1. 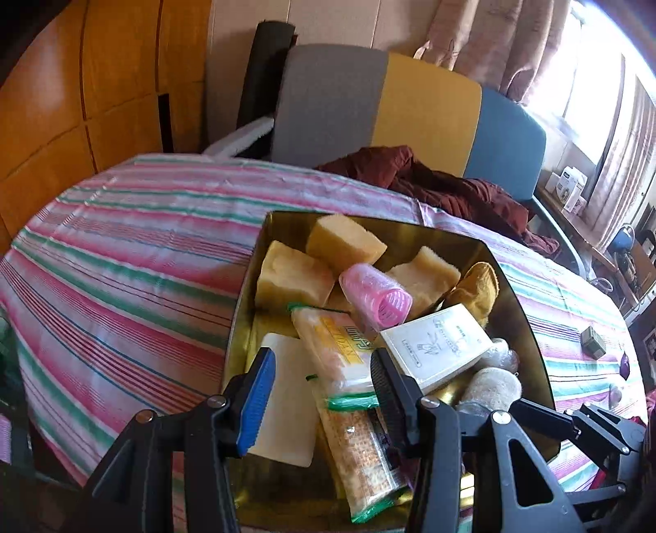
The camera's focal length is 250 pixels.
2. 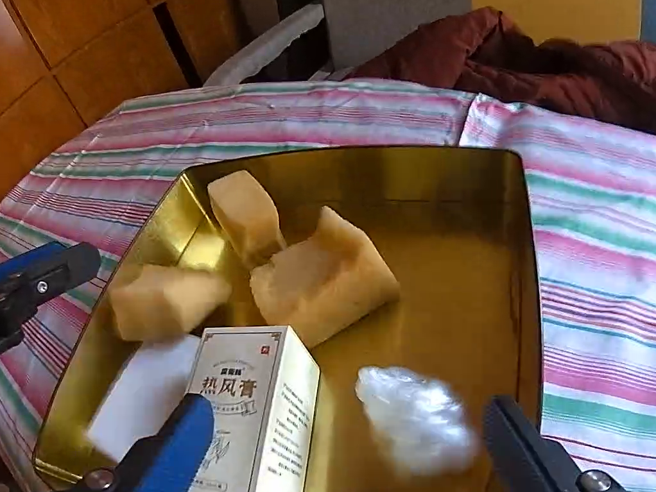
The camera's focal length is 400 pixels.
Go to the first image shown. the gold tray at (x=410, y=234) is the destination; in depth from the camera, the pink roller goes farther
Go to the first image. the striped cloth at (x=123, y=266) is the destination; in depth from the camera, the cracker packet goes farther
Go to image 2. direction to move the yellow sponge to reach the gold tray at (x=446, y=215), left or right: right
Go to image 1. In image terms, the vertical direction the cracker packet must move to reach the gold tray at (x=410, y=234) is up.
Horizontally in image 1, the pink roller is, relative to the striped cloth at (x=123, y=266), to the right.
